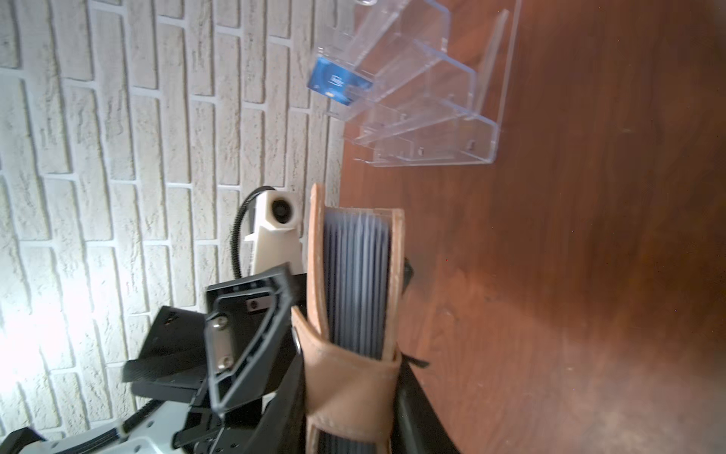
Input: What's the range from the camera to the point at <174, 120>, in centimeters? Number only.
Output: 47.7
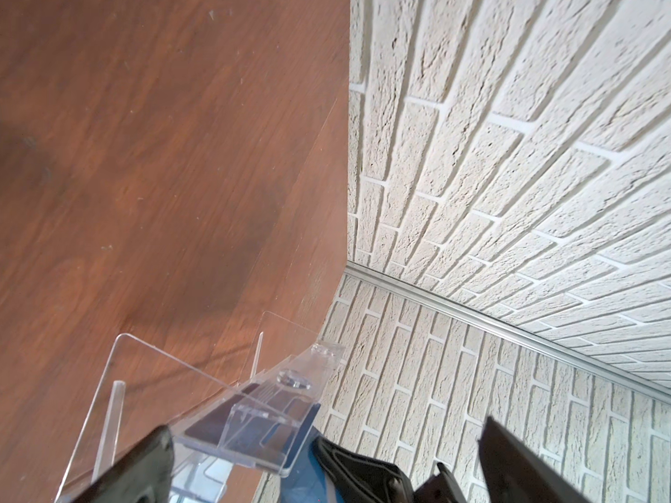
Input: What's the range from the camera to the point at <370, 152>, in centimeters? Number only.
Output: 47.7
